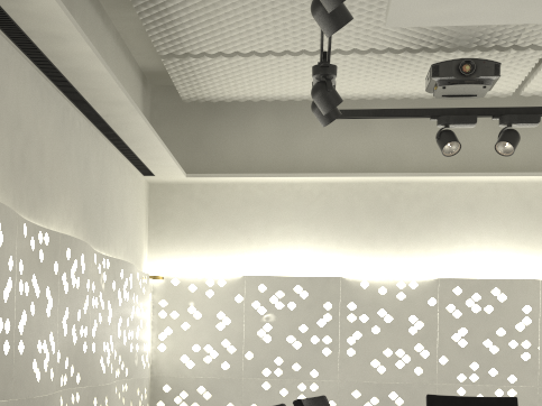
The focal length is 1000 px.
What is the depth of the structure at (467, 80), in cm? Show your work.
Opposite edges: (425, 78), (499, 77)
Real span ≈ 37.0 cm
Span in pixels = √((499 − 425)² + (78 − 77)²) = 74 px
Depth = focal length × real span / span in pixels = 1000 × 37.0 / 74 = 500.0 cm
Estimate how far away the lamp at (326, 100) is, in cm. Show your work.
Opposite edges: (324, 81), (324, 126)
Real span ≈ 18.9 cm
Span in pixels = 126 − 81 = 45 px
Depth = focal length × real span / span in pixels = 1000 × 18.9 / 45 = 420.0 cm
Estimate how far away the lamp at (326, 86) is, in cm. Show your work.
Opposite edges: (320, 60), (330, 120)
Real span ≈ 24.1 cm
Span in pixels = √((330 − 320)² + (120 − 60)²) = 61 px
Depth = focal length × real span / span in pixels = 1000 × 24.1 / 61 = 395.1 cm
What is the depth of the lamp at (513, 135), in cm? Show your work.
Opposite edges: (498, 119), (540, 119)
Real span ≈ 19.6 cm
Span in pixels = 540 − 498 = 42 px
Depth = focal length × real span / span in pixels = 1000 × 19.6 / 42 = 466.7 cm
